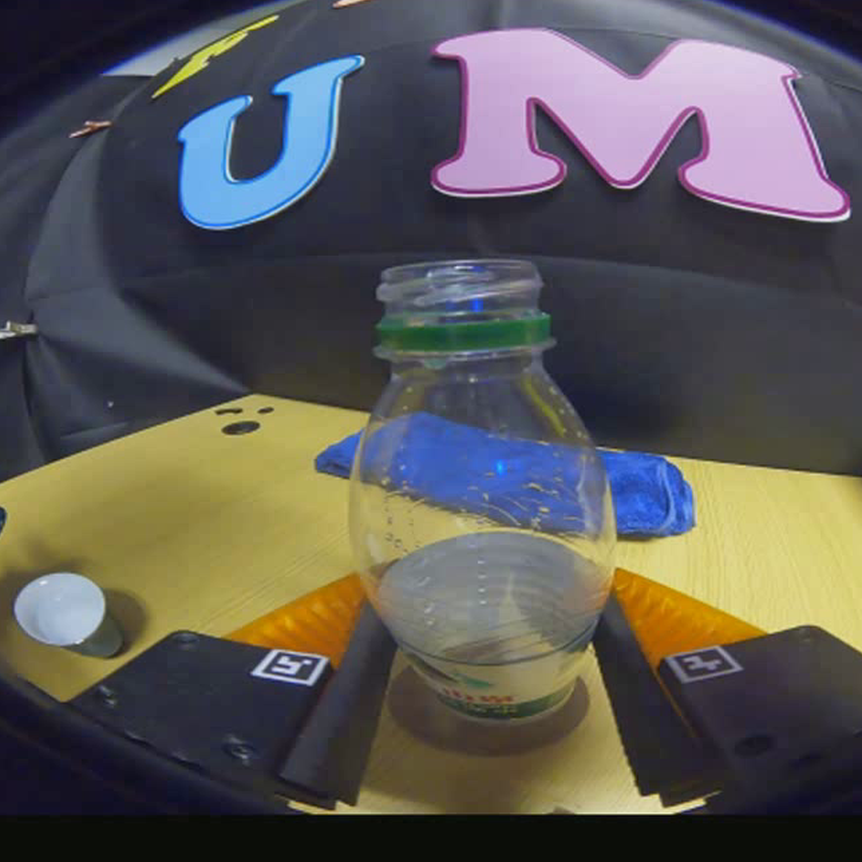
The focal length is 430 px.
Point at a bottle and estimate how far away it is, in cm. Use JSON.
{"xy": [479, 521], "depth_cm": 8.7}
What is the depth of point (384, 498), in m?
0.091
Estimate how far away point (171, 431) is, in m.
0.439
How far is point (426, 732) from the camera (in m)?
0.129
